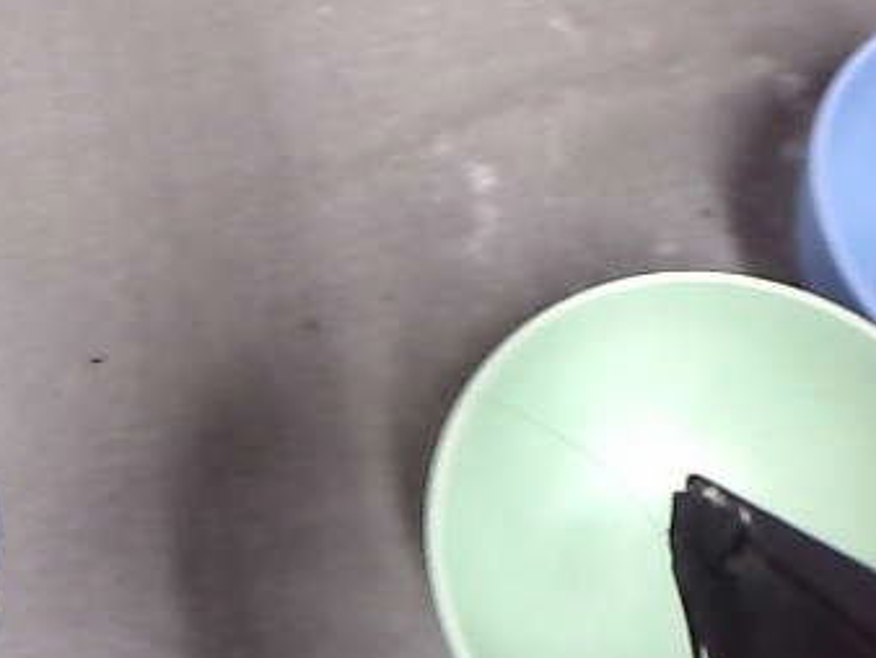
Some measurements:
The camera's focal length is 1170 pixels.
Before grasping the green bowl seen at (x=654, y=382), should you move the gripper right? Return a boolean. -> True
From the tips of the fingers, how far forward along the approach axis is the green bowl? In cm, please. -> Around 21.0 centimetres forward.
